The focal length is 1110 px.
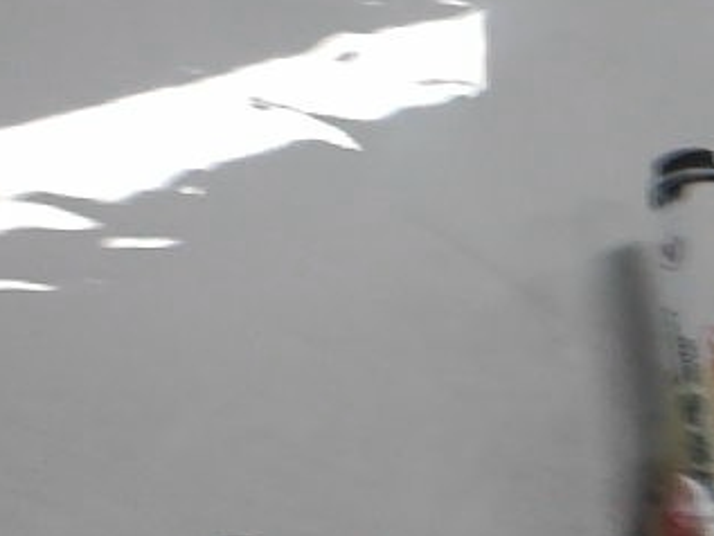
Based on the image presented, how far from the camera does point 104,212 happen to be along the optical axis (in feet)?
0.69

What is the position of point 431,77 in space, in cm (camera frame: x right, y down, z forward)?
(1.6, -4.1, 24.1)

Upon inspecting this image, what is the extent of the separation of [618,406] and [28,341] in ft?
0.38

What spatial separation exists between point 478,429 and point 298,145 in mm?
67

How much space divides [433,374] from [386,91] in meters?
0.06

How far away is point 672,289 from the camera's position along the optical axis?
20.8 centimetres

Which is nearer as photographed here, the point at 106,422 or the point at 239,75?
the point at 106,422

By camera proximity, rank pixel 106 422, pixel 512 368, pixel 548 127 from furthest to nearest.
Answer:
1. pixel 548 127
2. pixel 512 368
3. pixel 106 422

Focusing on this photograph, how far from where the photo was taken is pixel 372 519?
0.20 m

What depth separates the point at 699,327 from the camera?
20.2 cm

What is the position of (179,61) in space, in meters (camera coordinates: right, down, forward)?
(-0.035, -0.041, 0.226)

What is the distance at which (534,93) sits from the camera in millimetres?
247

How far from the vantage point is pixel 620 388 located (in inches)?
8.84

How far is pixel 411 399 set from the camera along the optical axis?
21.2 cm

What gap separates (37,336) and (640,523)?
119 millimetres

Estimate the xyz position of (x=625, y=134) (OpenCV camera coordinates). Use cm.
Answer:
(6.1, -3.0, 24.9)

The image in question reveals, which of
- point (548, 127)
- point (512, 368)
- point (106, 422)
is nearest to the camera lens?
point (106, 422)

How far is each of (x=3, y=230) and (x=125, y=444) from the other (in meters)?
0.04

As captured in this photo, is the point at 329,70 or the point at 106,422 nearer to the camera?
the point at 106,422

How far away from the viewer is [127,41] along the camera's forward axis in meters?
0.23

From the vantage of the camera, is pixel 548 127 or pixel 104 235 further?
pixel 548 127

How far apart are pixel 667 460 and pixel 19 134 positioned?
0.463 ft

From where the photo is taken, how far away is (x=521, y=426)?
8.49 inches
